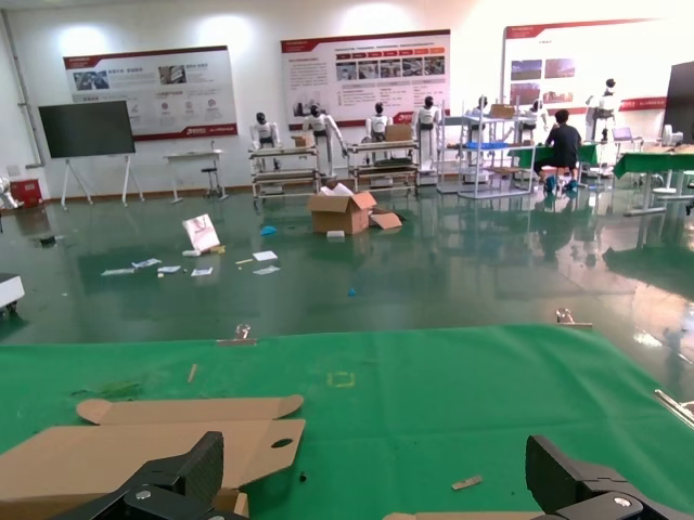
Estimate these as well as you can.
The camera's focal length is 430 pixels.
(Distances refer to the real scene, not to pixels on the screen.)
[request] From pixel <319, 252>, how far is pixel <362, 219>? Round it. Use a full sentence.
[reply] Measured point to point, pixel <319, 252> and pixel <362, 219> are 2 ft apart.
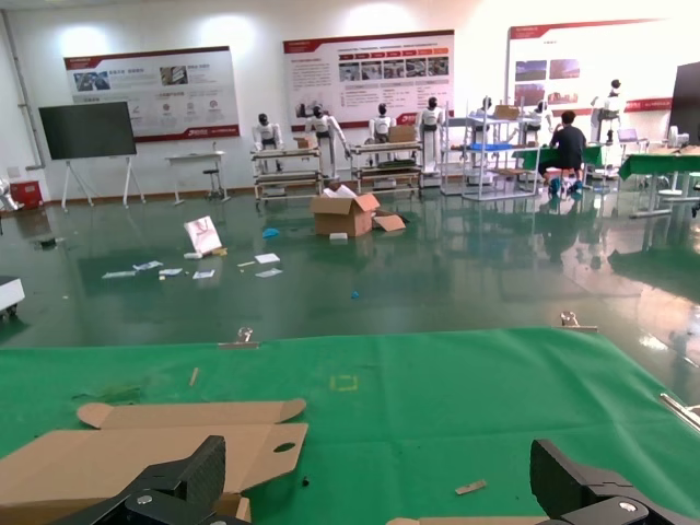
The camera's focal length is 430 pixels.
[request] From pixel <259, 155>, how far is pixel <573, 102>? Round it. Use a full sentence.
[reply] Measured point to point, pixel <259, 155> and pixel <573, 102> are 15 ft apart.
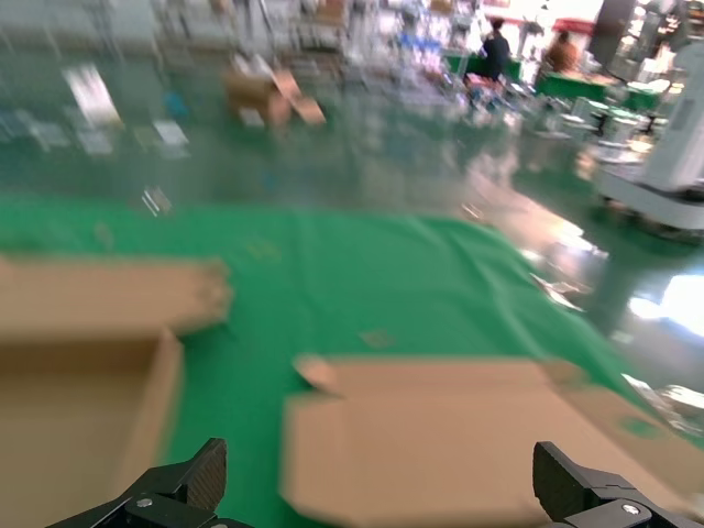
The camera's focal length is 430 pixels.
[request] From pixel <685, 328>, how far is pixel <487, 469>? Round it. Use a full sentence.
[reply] Measured point to point, pixel <685, 328> and pixel <487, 469> are 8 ft apart.
